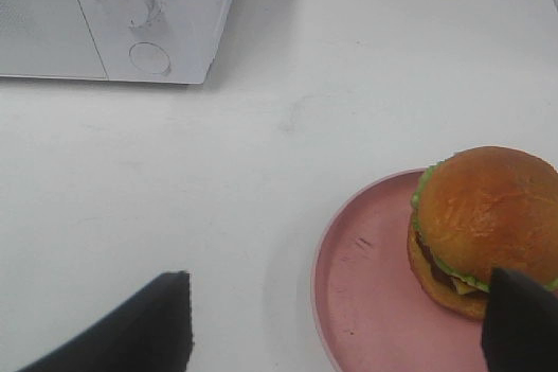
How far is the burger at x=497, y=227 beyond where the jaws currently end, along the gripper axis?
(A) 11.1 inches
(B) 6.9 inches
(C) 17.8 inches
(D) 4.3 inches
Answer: B
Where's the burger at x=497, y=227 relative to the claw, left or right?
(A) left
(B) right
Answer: B
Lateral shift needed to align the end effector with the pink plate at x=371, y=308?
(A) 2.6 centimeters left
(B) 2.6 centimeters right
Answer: B
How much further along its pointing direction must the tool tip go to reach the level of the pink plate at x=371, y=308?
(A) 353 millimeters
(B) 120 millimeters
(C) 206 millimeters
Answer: C
